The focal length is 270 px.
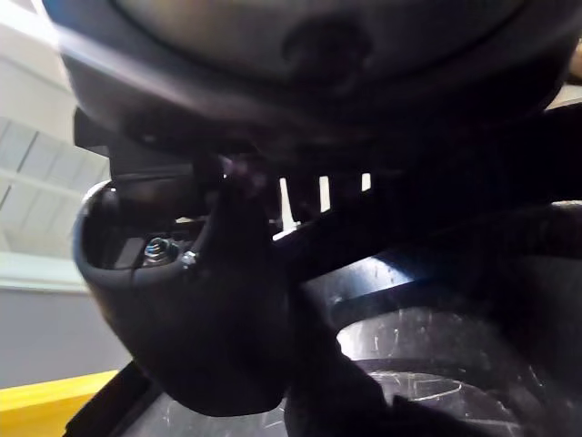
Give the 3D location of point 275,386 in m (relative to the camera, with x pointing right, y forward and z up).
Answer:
(-0.006, 0.078, -0.046)

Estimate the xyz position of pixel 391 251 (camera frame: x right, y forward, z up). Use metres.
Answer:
(0.032, 0.092, -0.010)

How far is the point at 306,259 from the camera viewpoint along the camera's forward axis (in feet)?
0.318

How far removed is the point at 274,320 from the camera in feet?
0.252

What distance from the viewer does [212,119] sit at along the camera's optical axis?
5.7 centimetres

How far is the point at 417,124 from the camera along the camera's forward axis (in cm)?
6.3

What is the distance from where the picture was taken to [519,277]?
3.29 inches

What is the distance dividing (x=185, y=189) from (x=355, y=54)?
0.045 metres

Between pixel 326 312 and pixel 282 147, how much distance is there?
0.058 m

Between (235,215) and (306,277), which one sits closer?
(235,215)

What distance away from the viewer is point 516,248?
8.5 centimetres

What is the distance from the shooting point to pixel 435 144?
68 millimetres

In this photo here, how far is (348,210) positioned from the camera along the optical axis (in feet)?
0.317

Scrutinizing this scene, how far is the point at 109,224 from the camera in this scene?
6.3 centimetres

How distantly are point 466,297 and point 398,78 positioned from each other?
6.9 cm

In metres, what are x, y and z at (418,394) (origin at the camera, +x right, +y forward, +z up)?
(0.035, 0.078, -0.049)

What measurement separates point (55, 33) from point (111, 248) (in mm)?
41

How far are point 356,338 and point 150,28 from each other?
9.5 cm

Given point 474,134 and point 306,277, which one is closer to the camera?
point 474,134

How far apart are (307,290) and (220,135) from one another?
0.059 metres
